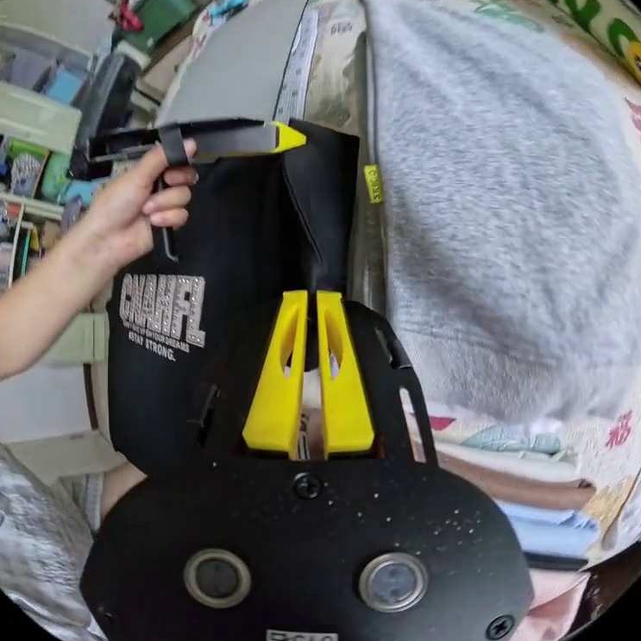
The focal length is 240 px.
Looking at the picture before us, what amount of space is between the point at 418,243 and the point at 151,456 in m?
0.668

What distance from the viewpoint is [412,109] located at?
0.419 ft

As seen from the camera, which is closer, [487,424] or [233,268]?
[487,424]

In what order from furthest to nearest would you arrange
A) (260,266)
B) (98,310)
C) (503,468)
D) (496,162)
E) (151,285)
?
(98,310) > (151,285) > (260,266) > (503,468) > (496,162)

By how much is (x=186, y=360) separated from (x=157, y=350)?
103 millimetres

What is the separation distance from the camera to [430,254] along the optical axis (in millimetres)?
154

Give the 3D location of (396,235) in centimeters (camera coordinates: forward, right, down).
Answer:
(16.7, 5.6, -6.1)

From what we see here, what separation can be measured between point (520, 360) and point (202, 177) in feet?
1.636

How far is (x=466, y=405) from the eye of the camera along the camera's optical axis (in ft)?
0.567

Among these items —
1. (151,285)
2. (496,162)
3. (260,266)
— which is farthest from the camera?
(151,285)

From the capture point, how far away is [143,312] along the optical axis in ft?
1.421

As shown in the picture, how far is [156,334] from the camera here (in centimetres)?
40.8

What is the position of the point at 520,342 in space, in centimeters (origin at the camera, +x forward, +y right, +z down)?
(13.0, 13.3, 1.8)

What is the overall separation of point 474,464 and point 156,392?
0.536m

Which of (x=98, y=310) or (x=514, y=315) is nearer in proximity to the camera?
(x=514, y=315)

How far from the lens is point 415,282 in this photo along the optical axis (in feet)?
0.552

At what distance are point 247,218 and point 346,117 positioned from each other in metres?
0.200

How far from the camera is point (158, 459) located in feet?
1.409

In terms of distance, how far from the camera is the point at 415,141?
135mm

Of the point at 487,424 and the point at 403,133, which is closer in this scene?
the point at 403,133

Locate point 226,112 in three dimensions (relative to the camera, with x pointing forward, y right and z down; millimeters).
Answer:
(361, -193, -425)

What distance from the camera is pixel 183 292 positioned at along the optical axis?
37.2cm

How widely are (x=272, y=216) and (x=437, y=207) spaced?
0.223 meters
